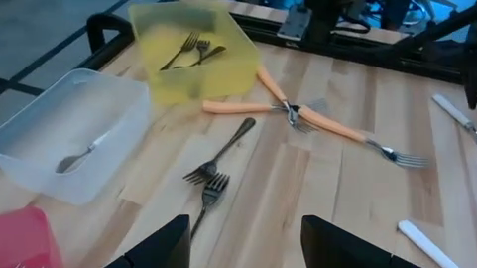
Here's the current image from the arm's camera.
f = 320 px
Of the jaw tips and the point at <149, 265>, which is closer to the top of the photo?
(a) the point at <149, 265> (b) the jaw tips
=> (b) the jaw tips
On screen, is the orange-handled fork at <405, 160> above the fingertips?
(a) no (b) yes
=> (b) yes
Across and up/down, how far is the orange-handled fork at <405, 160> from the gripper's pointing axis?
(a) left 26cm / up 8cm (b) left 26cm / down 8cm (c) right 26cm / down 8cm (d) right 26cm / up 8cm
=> (c) right 26cm / down 8cm
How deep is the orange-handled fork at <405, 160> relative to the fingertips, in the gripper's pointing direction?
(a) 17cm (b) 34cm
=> (b) 34cm
